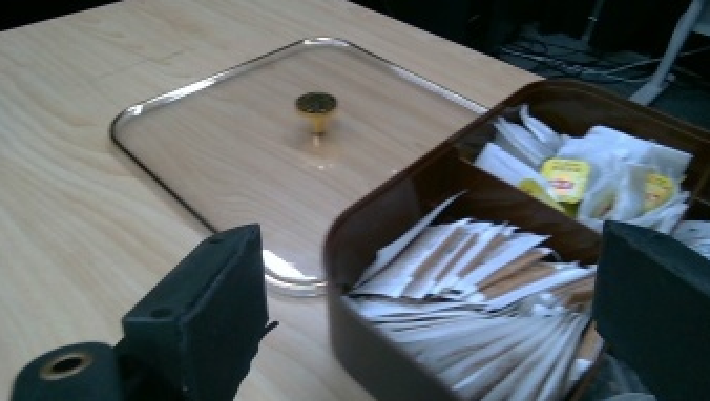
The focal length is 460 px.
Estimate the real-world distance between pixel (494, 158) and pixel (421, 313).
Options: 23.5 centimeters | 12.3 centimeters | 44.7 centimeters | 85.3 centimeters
12.3 centimeters
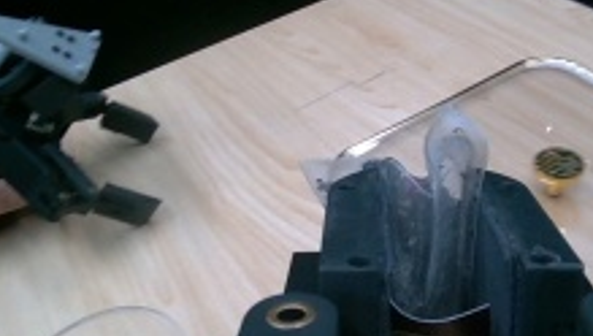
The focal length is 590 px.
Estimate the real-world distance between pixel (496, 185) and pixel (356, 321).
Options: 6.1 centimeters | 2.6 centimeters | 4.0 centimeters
4.0 centimeters
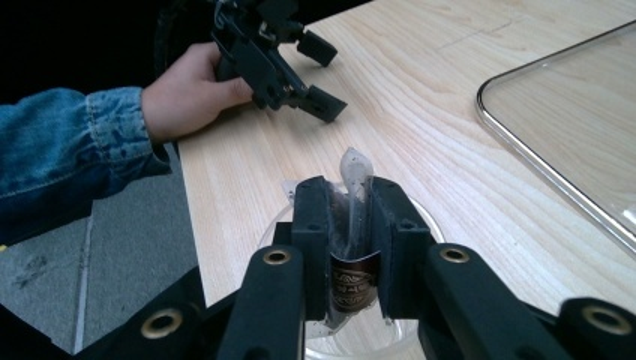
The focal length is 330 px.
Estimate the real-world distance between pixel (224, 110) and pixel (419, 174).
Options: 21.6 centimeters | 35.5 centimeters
21.6 centimeters
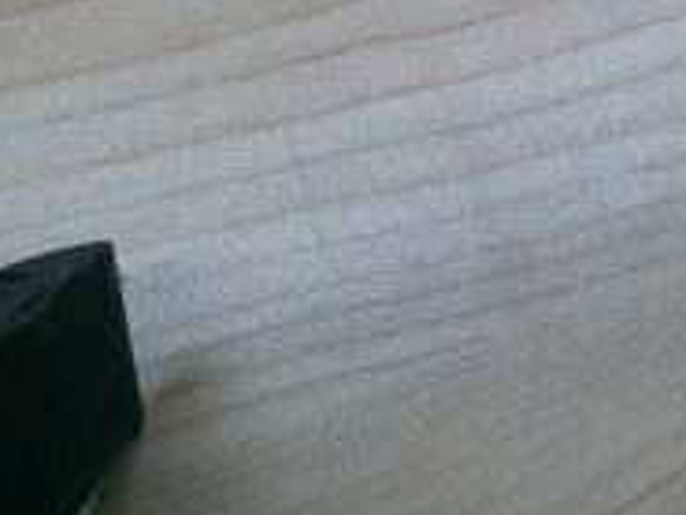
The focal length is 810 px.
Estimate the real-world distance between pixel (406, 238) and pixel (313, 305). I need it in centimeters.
1.5 centimeters
